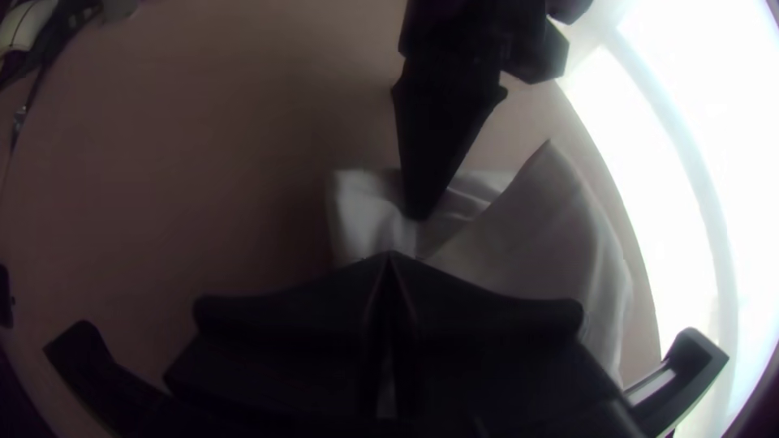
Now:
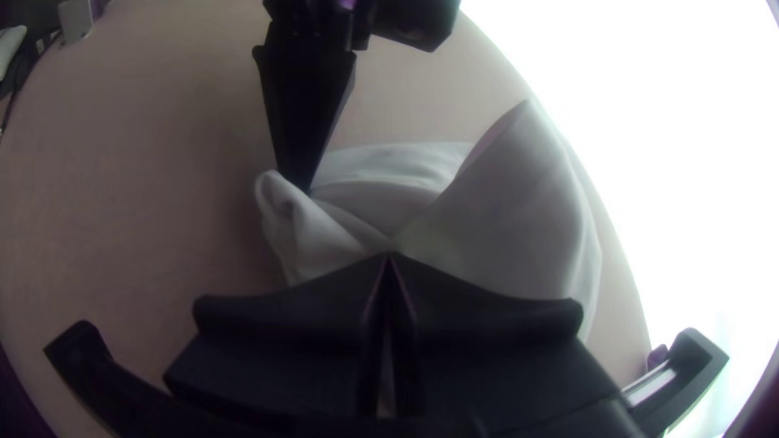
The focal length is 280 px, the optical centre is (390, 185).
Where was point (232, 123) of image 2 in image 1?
[319, 142]
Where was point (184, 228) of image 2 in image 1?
[270, 258]
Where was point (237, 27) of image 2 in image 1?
[311, 32]
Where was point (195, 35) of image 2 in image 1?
[265, 33]
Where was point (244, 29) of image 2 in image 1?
[319, 35]
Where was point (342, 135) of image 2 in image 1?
hidden
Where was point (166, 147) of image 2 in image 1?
[242, 161]
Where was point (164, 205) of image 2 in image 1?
[243, 230]
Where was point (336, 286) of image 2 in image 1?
on the gripper
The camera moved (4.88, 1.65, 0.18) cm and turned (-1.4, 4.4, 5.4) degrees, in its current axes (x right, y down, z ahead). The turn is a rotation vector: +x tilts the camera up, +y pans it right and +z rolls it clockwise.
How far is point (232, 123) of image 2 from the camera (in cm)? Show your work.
Match in image 1: (319, 142)
Lens distortion: too large to triangulate
Depth ≈ 17.0 cm
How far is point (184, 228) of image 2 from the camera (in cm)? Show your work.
Match in image 1: (270, 258)
Lens distortion: too large to triangulate
Depth ≈ 12.6 cm
